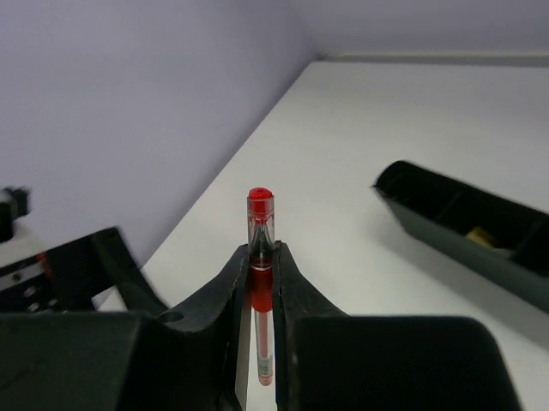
In camera coordinates, the spot at <232, 205> has a depth of 68.0 cm.
In camera coordinates, the spot at <2, 292> has a depth of 24.1 cm.
In camera coordinates, the spot at <514, 108> has a depth of 45.6 cm.
In camera coordinates, the spot at <531, 198> has a depth of 38.0 cm.
